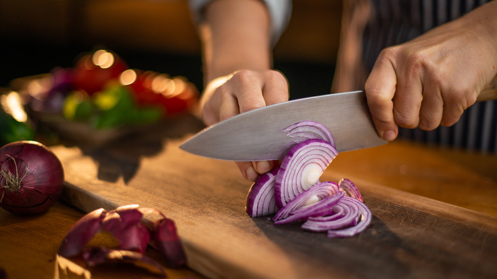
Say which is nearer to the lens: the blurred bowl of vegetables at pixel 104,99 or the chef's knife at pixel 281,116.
The chef's knife.
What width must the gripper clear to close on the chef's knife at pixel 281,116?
4.3 centimeters.
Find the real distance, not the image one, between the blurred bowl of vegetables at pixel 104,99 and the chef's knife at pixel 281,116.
33.0 centimeters.
